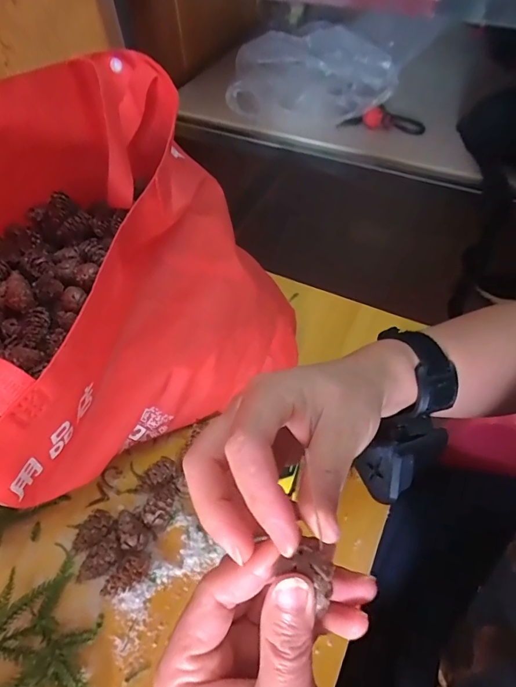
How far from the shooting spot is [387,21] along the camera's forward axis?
48.7 centimetres

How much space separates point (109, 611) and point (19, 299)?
266 mm

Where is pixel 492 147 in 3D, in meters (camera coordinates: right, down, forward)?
(0.357, -0.298, 0.639)

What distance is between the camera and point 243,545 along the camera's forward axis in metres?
0.159

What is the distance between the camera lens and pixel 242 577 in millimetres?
161

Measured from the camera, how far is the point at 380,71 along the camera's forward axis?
591 millimetres

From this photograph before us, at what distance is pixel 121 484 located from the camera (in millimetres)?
377

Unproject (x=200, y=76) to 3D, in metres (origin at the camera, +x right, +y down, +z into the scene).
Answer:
(-0.110, -0.510, 0.801)

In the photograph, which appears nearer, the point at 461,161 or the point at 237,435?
the point at 237,435

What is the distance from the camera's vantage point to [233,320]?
1.186 ft

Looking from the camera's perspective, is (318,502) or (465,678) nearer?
(318,502)

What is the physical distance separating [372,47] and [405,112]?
314 millimetres

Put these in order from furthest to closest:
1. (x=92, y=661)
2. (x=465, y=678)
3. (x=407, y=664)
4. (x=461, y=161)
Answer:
(x=461, y=161) → (x=407, y=664) → (x=92, y=661) → (x=465, y=678)

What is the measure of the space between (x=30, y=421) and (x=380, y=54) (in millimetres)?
627

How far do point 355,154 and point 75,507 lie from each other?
56.6 centimetres

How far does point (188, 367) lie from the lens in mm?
333

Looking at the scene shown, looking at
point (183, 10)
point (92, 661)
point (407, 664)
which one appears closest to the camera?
point (92, 661)

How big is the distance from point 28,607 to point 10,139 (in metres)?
0.361

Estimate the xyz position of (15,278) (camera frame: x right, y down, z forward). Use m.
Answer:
(-0.217, -0.058, 0.377)

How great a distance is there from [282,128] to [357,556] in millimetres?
593

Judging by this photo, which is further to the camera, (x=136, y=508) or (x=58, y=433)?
(x=136, y=508)

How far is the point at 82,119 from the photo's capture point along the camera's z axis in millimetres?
406

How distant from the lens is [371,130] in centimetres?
63.0
